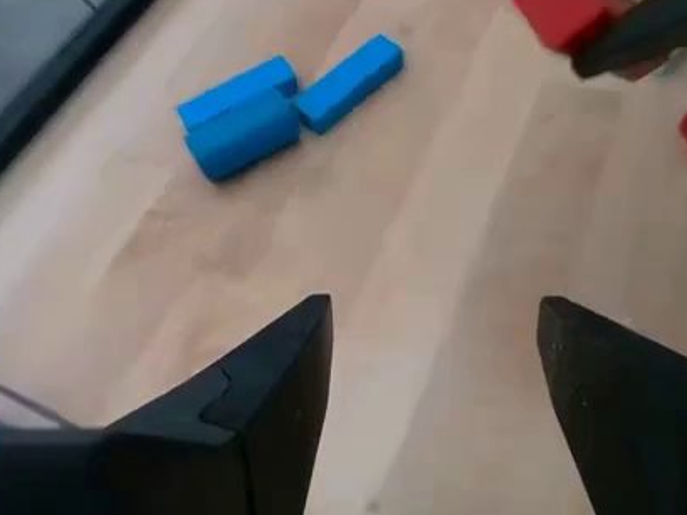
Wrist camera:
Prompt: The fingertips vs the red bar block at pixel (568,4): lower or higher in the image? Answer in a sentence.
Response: In the image, the fingertips appear lower than the red bar block at pixel (568,4).

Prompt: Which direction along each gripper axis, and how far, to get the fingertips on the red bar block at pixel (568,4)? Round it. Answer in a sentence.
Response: For the tool tip to get to the red bar block at pixel (568,4), move it 3 centimeters to the right, 6 centimeters up and 3 centimeters forward.

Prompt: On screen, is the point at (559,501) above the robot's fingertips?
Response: No.

